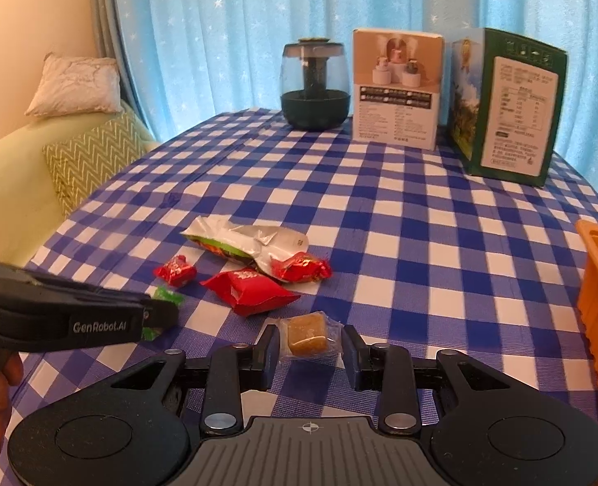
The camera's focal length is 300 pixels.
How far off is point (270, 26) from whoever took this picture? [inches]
28.4 inches from the camera.
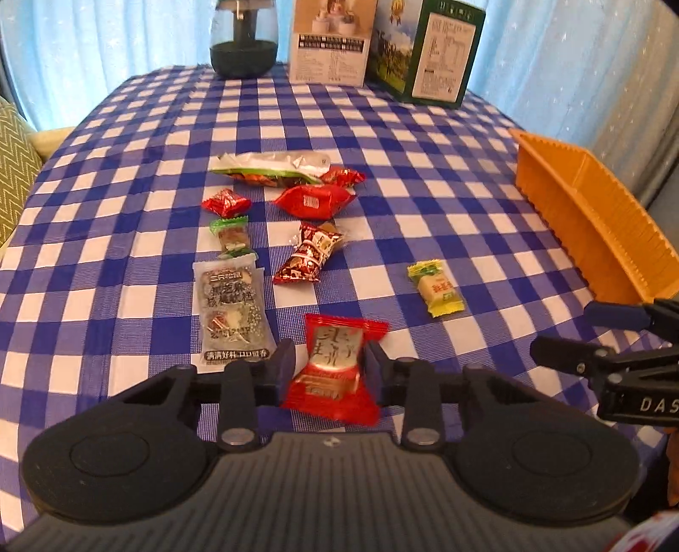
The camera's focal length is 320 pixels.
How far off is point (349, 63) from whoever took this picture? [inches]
18.2 inches from the camera.
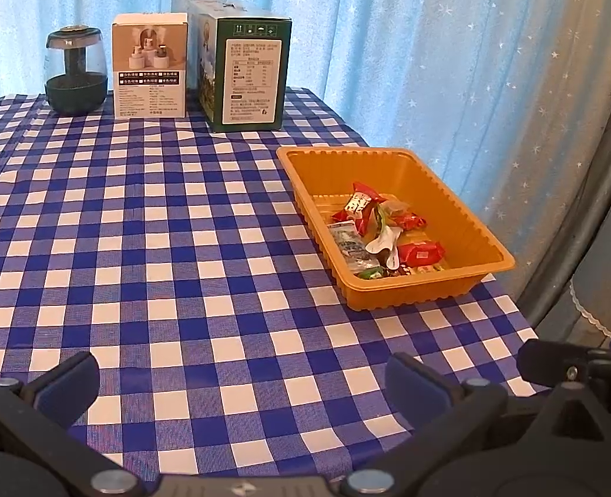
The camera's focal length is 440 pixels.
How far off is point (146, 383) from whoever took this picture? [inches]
13.4 inches from the camera.
